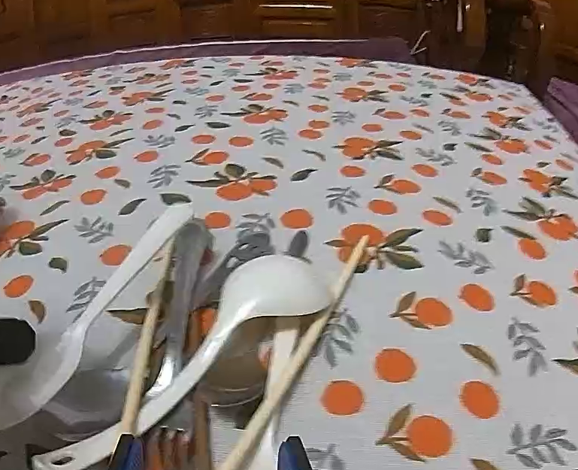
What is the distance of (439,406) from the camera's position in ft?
0.637

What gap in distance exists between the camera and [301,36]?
1.189 meters

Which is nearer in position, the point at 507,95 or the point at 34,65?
the point at 507,95

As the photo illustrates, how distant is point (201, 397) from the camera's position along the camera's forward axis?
0.634ft

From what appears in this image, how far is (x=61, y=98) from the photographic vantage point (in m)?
0.556

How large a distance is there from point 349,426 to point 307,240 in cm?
13.0

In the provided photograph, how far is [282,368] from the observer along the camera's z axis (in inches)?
8.00

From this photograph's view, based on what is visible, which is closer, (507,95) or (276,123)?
(276,123)

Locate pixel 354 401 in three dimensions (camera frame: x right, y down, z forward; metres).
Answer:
(0.031, 0.073, 0.196)

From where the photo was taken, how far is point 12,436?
6.78 inches

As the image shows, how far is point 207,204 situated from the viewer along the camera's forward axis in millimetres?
323

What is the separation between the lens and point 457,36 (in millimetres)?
695

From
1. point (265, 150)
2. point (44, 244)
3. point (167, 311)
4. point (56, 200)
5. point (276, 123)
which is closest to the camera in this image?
point (167, 311)

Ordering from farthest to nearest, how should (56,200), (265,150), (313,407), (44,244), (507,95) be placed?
(507,95)
(265,150)
(56,200)
(44,244)
(313,407)

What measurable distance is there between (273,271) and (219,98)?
1.070 feet

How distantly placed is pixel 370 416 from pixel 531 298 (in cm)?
13.5

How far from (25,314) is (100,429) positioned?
0.103 meters

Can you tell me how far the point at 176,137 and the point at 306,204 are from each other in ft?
0.544

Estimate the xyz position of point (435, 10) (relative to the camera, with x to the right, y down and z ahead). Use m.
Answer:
(0.330, -0.499, 0.892)

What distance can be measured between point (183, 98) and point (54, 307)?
0.331m

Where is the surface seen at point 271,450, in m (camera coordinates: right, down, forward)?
(-0.005, 0.087, 0.173)

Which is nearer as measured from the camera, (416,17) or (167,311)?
(167,311)

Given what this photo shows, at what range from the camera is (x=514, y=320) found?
0.780 feet
